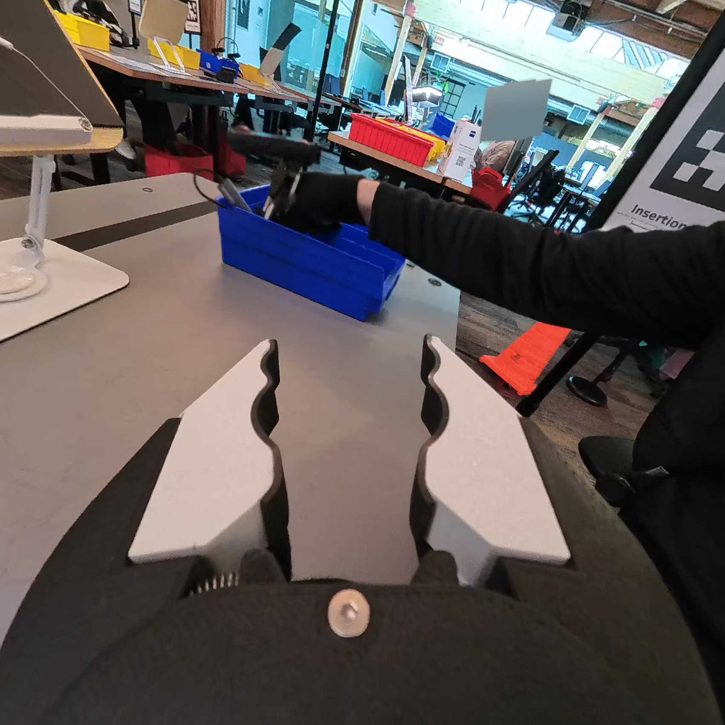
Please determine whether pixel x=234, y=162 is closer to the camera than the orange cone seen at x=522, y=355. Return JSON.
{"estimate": false}
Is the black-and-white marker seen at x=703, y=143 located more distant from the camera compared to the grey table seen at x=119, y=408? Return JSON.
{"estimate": true}
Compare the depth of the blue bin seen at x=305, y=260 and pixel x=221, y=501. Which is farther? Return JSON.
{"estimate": "blue bin seen at x=305, y=260"}
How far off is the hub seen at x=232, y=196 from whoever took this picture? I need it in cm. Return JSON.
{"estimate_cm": 52.9}
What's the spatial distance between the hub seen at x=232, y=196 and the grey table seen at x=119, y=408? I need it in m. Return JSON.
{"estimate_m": 0.367}
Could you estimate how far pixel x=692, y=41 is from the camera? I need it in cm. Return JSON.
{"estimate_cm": 512.6}
